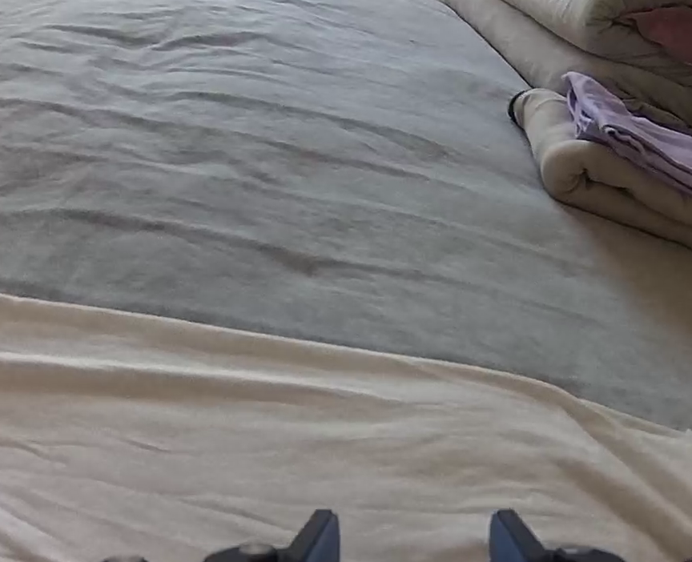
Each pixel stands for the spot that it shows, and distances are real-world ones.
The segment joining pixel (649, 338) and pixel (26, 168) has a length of 381 mm.
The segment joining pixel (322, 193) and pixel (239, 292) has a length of 113 mm.
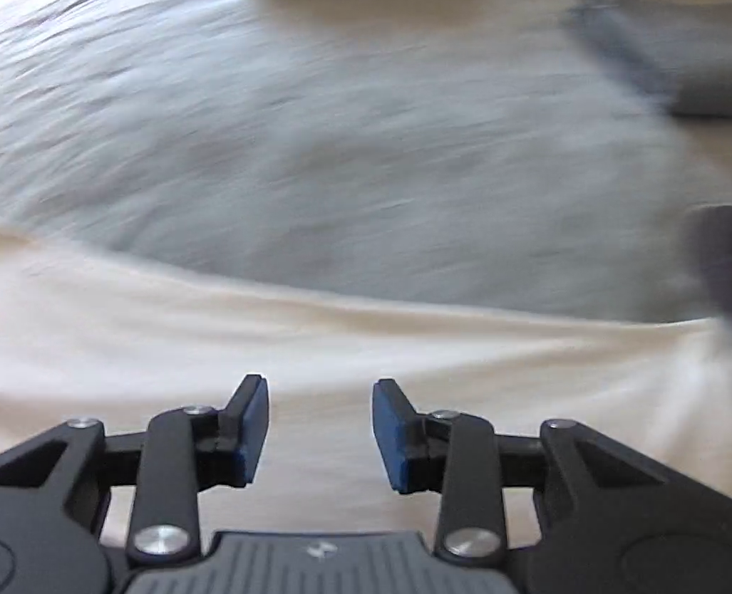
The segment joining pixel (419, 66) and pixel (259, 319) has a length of 239 mm.
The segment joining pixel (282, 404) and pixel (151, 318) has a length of 79 mm.
